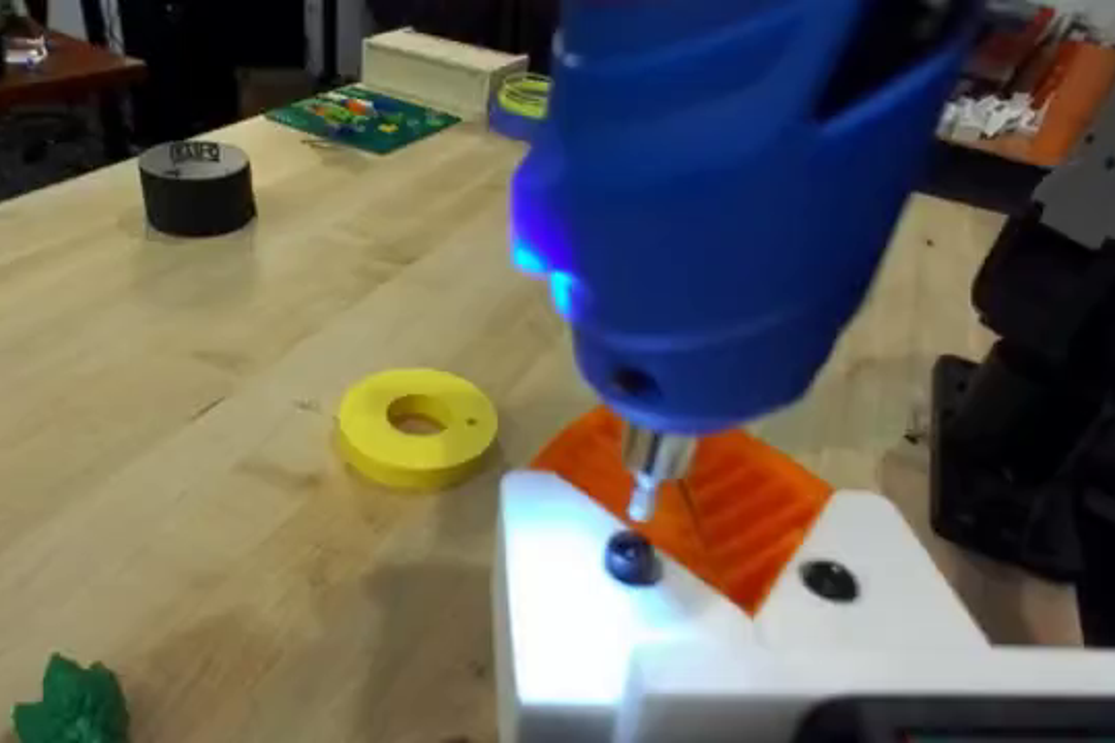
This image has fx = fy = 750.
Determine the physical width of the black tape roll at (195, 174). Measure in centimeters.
8.1

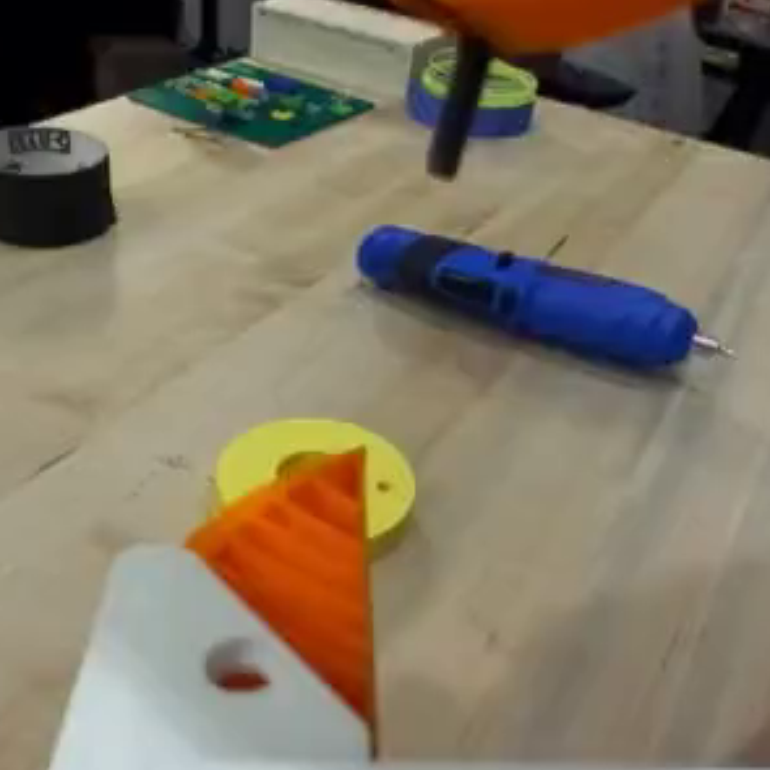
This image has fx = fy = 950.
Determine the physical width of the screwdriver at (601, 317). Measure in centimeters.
4.3

